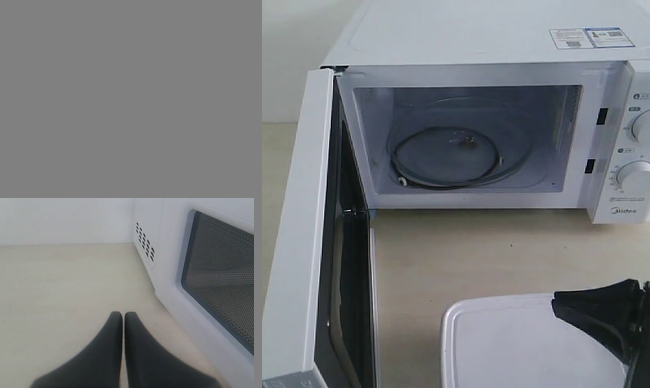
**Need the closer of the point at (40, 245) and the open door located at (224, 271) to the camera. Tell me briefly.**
Going with the open door located at (224, 271).

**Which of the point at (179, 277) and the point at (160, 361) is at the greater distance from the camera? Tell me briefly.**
The more distant is the point at (179, 277).

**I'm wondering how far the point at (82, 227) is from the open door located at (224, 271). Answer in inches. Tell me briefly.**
approx 18.8 inches

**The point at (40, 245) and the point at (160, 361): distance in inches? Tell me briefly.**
Just about 26.3 inches.

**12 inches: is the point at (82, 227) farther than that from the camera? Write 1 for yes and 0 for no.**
1

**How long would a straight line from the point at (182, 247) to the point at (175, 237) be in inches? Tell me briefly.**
Looks like 1.0 inches.

